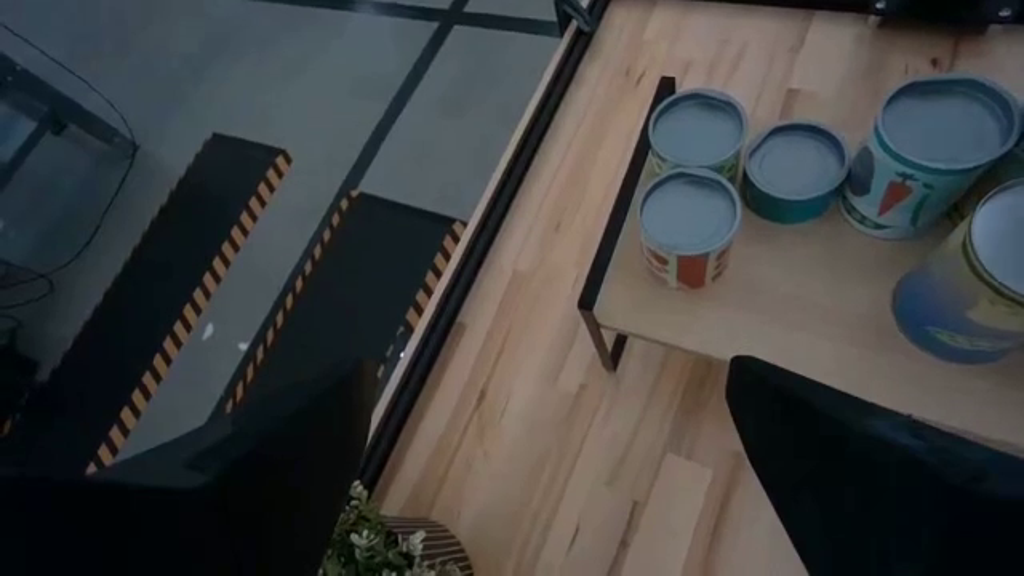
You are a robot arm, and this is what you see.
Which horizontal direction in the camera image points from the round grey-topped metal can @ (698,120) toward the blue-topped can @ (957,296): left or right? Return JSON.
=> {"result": "right"}
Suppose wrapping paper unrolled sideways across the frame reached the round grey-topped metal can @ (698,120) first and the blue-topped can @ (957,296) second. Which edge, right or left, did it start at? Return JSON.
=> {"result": "left"}
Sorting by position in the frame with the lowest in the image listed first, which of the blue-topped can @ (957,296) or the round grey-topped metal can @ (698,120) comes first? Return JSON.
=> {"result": "the blue-topped can"}
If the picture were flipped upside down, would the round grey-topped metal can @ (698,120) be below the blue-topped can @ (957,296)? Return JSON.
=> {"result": "yes"}
